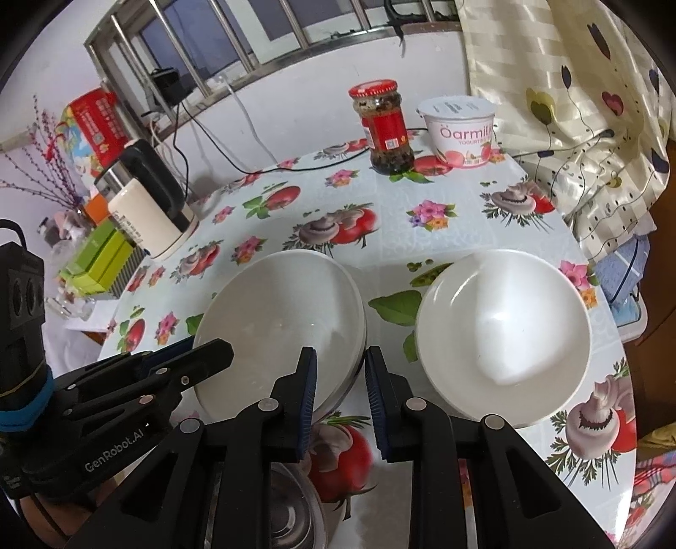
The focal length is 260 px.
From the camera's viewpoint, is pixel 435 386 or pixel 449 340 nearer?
pixel 435 386

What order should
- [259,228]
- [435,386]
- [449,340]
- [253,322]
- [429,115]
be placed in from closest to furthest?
[435,386], [449,340], [253,322], [429,115], [259,228]

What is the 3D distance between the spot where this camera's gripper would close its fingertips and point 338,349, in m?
0.030

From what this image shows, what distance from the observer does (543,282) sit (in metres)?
0.130

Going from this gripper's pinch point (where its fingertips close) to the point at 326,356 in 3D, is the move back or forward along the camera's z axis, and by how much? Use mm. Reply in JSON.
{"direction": "forward", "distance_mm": 35}

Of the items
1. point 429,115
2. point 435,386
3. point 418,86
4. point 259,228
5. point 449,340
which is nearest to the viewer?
point 435,386

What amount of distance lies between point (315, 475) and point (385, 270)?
7.53 inches

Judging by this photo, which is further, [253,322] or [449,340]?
[253,322]

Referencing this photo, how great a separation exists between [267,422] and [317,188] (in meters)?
0.377

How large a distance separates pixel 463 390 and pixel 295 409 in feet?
0.325

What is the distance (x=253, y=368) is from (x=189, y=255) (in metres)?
0.346

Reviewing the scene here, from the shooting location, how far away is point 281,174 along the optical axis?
48.0 centimetres

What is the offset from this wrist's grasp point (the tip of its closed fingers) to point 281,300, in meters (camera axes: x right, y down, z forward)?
(-0.040, -0.027, 0.048)

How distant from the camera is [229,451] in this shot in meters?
0.055

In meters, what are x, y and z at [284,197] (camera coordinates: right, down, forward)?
(-0.088, -0.150, 0.411)

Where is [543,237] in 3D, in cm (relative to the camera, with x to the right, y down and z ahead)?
(21.2, -5.1, 20.3)

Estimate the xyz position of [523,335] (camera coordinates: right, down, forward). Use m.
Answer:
(0.135, 0.035, 0.151)

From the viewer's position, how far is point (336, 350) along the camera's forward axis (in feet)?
0.526

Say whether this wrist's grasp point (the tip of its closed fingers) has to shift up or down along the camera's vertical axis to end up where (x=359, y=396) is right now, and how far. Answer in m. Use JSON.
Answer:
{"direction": "down", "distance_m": 0.047}

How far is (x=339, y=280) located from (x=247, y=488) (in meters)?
0.120

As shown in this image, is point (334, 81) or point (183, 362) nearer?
point (183, 362)

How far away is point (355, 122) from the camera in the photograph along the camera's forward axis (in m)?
0.518

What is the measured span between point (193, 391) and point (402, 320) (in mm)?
230

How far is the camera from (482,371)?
0.162 m

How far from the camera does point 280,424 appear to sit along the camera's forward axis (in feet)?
0.236

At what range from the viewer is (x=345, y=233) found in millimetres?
301

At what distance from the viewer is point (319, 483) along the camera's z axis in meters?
0.151
